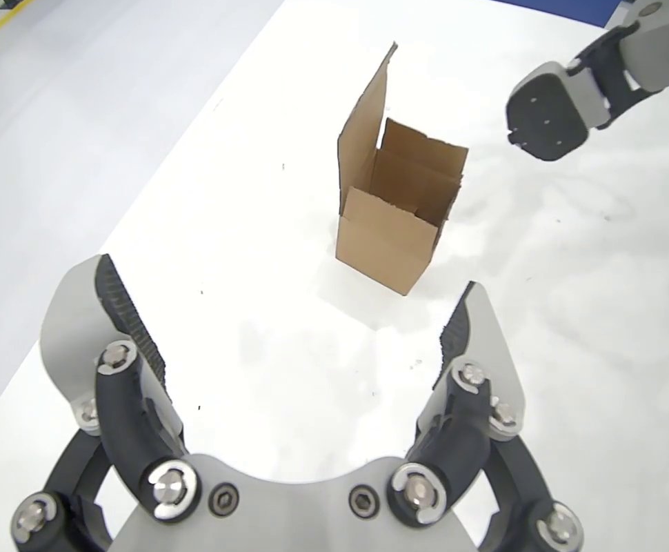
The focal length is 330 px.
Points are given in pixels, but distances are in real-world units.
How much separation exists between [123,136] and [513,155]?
4.919 ft

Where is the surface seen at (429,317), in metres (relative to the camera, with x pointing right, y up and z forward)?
(0.089, -0.039, 0.325)

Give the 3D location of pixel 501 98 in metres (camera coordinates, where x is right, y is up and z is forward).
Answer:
(0.217, 0.230, 0.442)

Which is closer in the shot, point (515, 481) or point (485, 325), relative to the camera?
point (515, 481)

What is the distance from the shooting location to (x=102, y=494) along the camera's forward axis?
0.796 feet

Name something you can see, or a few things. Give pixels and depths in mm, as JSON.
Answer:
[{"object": "table", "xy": [250, 105], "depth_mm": 423}, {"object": "carton", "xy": [390, 230], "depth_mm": 264}]

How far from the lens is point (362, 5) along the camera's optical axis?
517 millimetres

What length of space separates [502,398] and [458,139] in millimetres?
391

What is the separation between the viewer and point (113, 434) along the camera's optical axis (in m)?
0.062

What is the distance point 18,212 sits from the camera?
1.126 metres

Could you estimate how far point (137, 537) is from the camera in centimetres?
5.0

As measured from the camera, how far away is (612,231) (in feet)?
1.216

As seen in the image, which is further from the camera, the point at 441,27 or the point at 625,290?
the point at 441,27

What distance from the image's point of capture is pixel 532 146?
240 millimetres

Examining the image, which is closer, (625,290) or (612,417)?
(612,417)

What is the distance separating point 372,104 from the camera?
10.40 inches

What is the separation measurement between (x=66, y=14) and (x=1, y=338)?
6.356ft

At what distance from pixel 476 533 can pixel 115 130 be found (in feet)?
5.603
